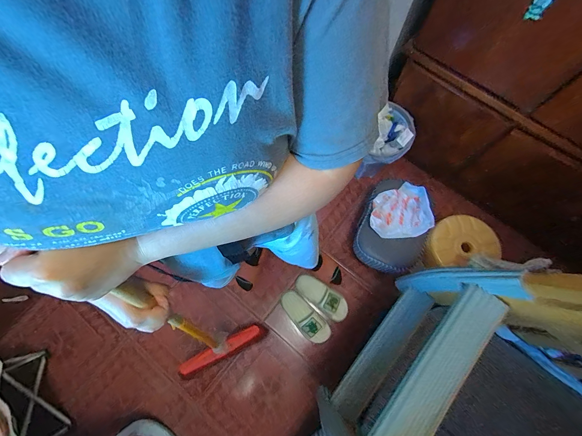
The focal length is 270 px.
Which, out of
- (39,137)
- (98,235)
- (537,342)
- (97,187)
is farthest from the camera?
(537,342)

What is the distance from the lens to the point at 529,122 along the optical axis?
814 millimetres

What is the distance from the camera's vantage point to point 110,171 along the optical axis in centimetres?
16.4

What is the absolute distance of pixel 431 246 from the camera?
1.023m

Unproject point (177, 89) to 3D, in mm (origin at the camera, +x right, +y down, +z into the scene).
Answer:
(-60, -68, 145)

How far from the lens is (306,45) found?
0.531 ft

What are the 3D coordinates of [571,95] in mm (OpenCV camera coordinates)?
(723, -316, 708)

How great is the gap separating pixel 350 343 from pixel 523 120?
3.179ft

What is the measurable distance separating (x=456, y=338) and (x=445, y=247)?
515mm

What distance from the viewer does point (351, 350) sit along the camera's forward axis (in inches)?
43.72

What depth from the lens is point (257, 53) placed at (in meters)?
0.147

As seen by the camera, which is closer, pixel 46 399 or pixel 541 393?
pixel 541 393

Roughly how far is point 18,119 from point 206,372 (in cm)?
117.7

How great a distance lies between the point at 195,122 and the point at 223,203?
6.4cm

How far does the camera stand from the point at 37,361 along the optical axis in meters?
1.057

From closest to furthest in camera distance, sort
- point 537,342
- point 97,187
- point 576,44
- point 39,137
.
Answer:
point 39,137
point 97,187
point 576,44
point 537,342

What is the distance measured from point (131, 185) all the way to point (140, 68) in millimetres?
71

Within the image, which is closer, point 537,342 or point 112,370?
point 537,342

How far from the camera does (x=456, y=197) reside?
4.105 feet

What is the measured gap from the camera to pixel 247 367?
109.8 cm

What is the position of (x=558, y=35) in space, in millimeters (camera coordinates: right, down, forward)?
(650, -443, 666)

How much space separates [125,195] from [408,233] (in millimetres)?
1022

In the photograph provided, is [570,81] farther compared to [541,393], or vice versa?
[541,393]
